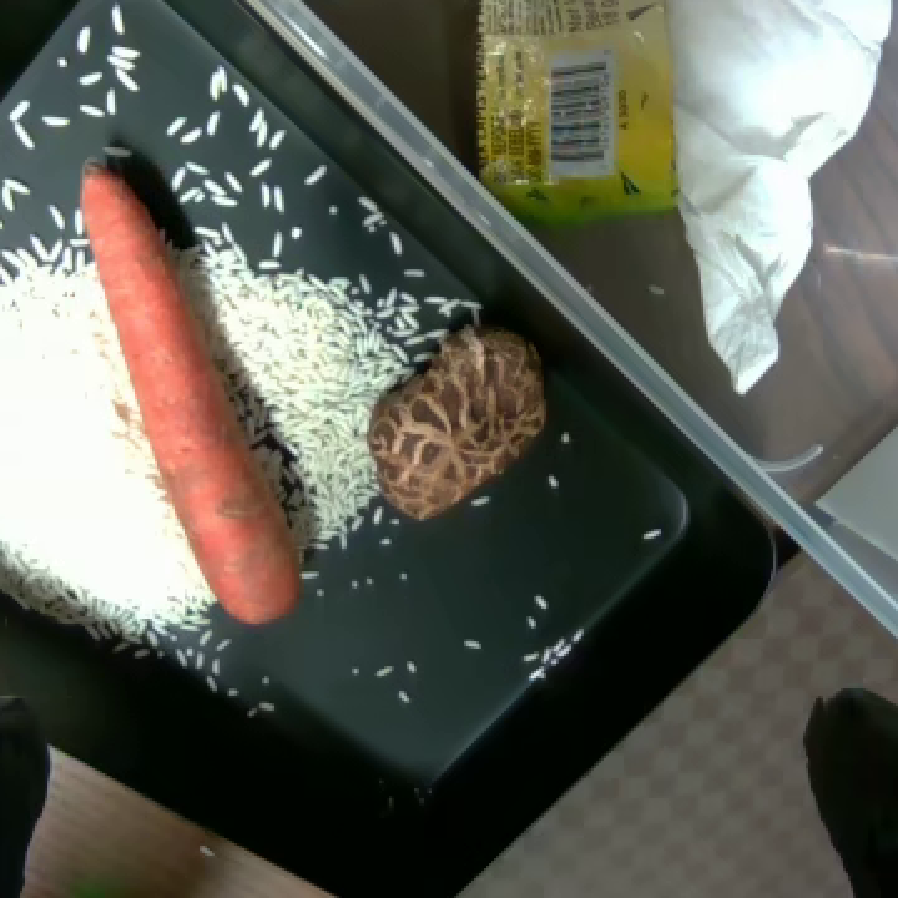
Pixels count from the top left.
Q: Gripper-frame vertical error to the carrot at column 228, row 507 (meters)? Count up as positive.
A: -0.043
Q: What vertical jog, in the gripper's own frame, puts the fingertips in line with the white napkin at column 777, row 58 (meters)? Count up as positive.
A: 0.072
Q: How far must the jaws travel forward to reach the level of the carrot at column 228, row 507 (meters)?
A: 0.127
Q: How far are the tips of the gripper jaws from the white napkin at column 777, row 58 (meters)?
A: 0.208
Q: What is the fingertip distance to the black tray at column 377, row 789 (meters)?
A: 0.235
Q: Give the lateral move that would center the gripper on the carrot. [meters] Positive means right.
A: -0.056
